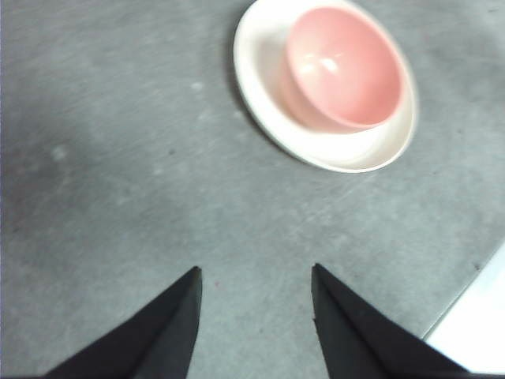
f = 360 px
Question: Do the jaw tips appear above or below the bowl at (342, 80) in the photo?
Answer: Below.

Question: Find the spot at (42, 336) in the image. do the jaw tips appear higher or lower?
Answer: Higher.

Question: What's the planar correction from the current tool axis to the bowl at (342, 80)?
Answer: Right: 3.5 inches, up: 1.8 inches.

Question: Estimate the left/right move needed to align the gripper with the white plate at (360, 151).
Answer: Right: 4.0 inches.

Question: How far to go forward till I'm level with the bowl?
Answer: Approx. 11.4 inches.

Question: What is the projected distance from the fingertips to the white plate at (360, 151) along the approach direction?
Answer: Approx. 9.6 inches.

